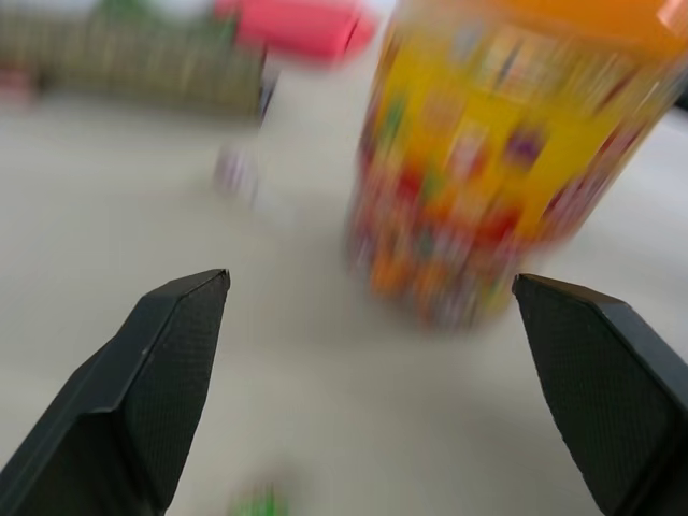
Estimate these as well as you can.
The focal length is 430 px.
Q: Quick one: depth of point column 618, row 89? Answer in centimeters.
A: 13.5 centimetres.
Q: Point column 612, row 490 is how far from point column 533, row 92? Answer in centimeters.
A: 12.1 centimetres.
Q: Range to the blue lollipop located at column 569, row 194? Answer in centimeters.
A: Not in this picture.
